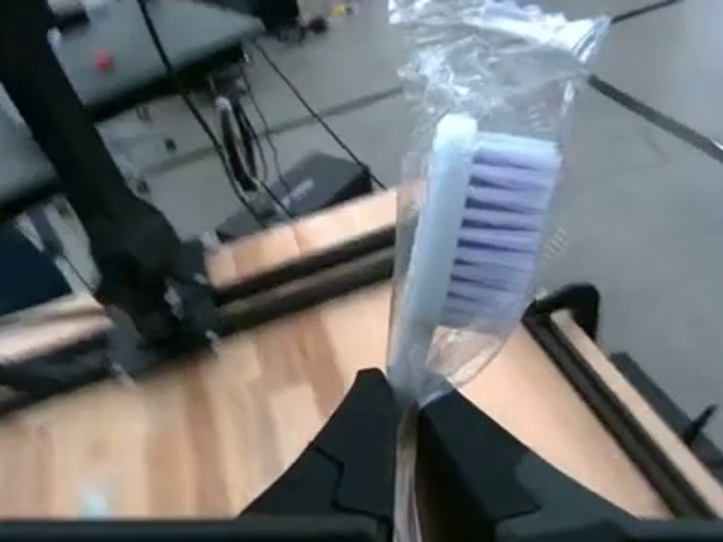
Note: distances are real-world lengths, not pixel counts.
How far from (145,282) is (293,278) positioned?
0.18 meters

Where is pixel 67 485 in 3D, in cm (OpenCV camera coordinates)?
(-28.6, 20.9, 56.3)

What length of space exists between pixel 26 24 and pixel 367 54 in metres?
3.30

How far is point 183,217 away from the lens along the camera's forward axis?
2546 millimetres

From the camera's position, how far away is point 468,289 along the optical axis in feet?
0.30

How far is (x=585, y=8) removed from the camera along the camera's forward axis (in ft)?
11.52

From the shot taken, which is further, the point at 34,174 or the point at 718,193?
the point at 718,193

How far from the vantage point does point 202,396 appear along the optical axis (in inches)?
24.42

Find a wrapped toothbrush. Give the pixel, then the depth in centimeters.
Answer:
(479, 209), 8.9 centimeters

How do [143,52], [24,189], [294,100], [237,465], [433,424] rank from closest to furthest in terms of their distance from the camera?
[433,424] < [237,465] < [24,189] < [143,52] < [294,100]

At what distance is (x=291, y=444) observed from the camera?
55.4cm

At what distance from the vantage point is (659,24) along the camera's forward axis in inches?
124.63

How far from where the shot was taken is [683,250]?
188.1cm

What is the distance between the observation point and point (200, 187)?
8.906 feet

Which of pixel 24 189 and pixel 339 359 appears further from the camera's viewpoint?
pixel 24 189

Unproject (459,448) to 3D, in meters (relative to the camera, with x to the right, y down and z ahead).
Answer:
(0.012, 0.022, 0.074)

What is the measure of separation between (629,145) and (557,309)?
204.8cm
